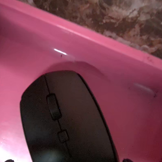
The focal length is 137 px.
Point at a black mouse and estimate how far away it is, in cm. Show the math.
Position in the image: (63, 123)
Endpoints: (30, 154), (107, 126)
Size in the image = sqrt((107 - 30)**2 + (154 - 126)**2) = 82 px
Real size ~ 5.6 cm
Depth = focal length * real size / size in the image = 137 * 5.6 / 82 = 9.4 cm
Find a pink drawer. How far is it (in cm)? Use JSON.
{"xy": [105, 47], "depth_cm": 8.4}
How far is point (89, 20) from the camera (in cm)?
12.3
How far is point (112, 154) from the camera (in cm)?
8.9
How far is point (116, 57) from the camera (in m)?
0.091
